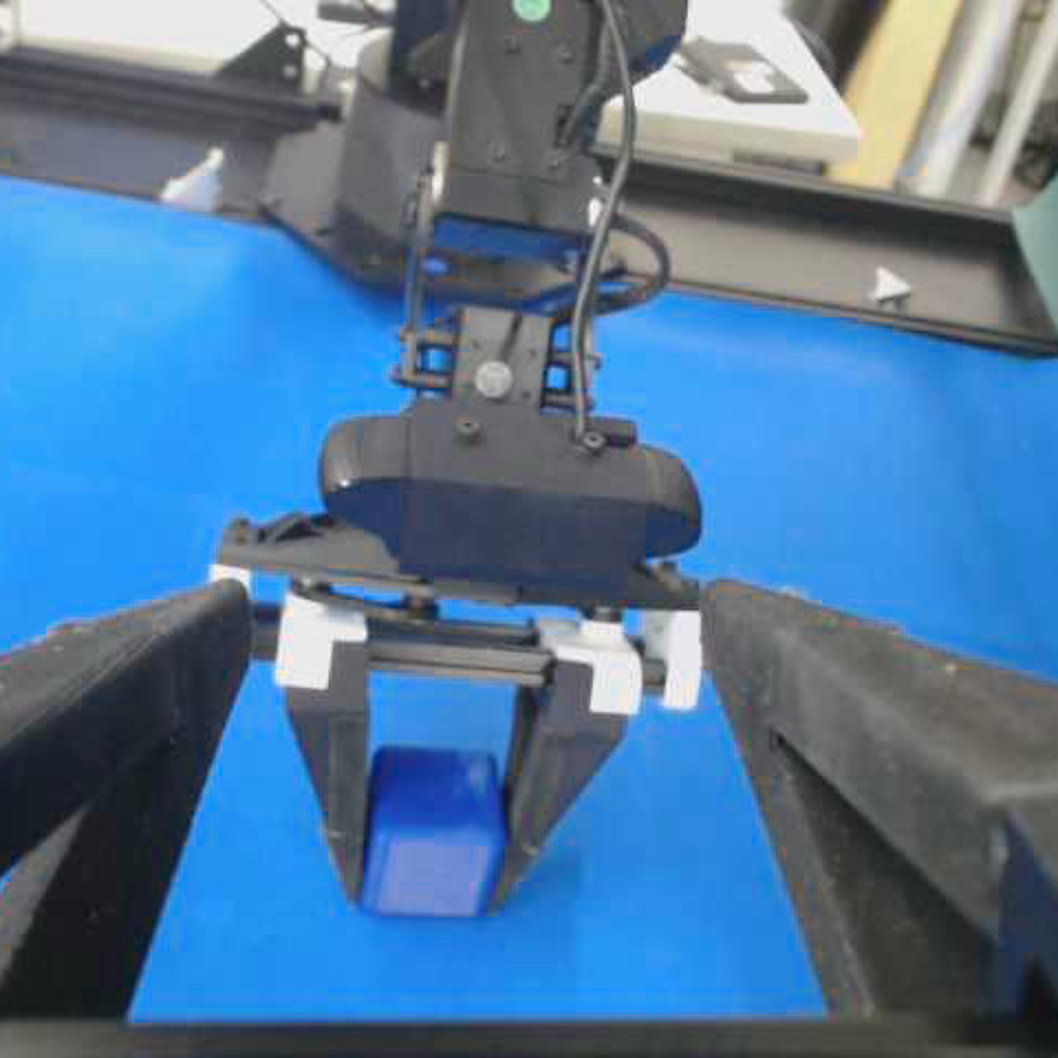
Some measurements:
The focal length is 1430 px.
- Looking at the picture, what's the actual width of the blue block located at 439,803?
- 3.9 cm
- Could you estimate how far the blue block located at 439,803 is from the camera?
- 42.6 cm
